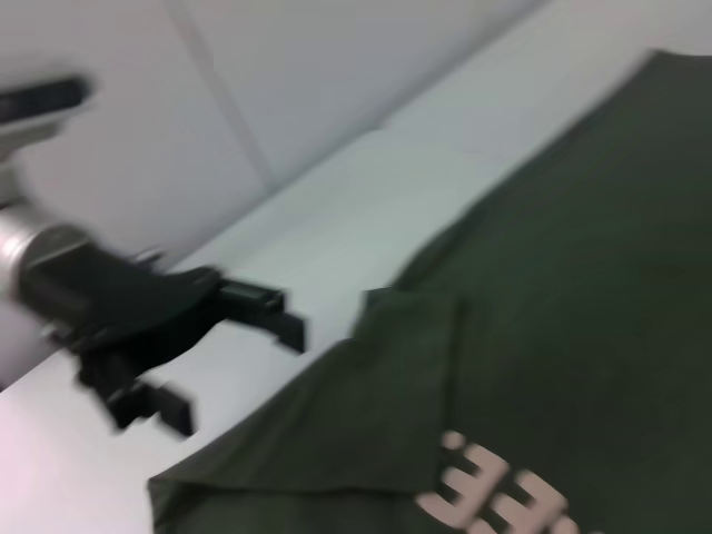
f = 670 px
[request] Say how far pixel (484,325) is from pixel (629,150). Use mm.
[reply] That's roughly 233 millimetres.
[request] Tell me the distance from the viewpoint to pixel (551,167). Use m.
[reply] 0.647 metres, roughly.
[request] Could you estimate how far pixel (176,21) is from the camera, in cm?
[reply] Maybe 75.8 centimetres.
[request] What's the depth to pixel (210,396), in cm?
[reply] Pixel (210,396) sits about 59.8 centimetres away.
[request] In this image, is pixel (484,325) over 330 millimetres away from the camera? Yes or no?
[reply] Yes.
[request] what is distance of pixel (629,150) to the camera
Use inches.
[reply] The depth is 24.2 inches.
